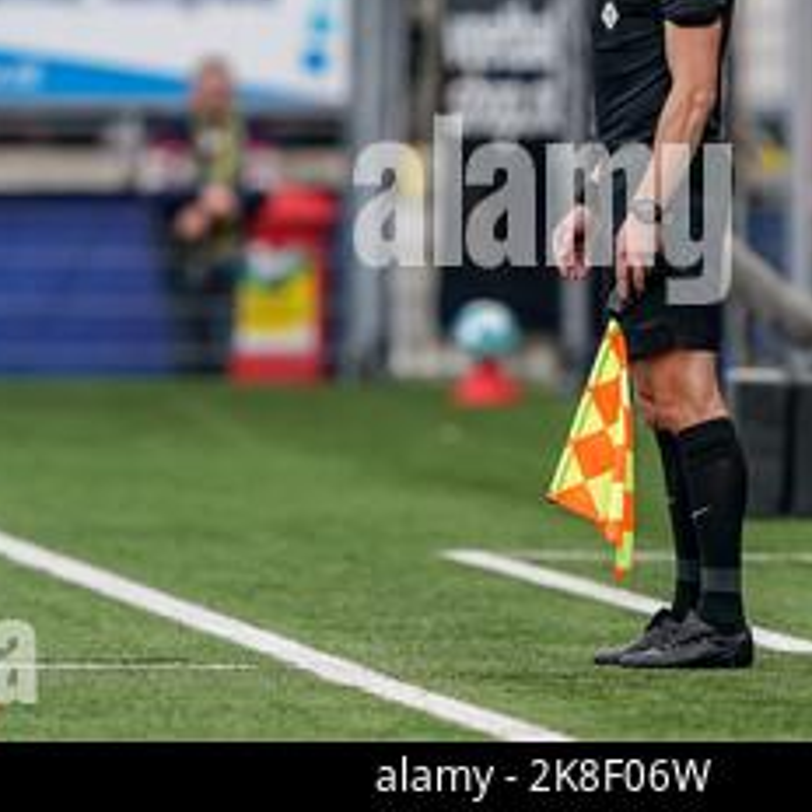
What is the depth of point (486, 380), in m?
25.25
